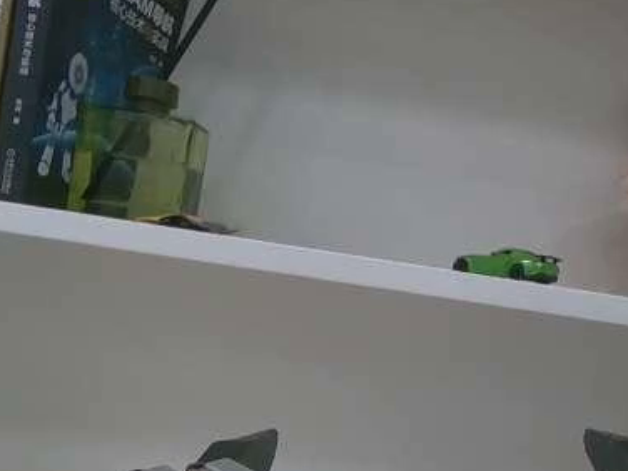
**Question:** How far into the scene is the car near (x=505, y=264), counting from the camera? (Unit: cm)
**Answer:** 45.9 cm.

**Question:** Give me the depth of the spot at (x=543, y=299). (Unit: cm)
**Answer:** 40.2 cm.

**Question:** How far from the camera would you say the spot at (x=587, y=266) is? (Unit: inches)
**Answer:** 25.0 in.

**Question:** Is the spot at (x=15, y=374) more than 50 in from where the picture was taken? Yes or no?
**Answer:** No.

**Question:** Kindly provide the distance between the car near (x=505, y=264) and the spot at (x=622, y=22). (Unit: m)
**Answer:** 0.348 m.

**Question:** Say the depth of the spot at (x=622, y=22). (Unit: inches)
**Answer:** 25.5 in.

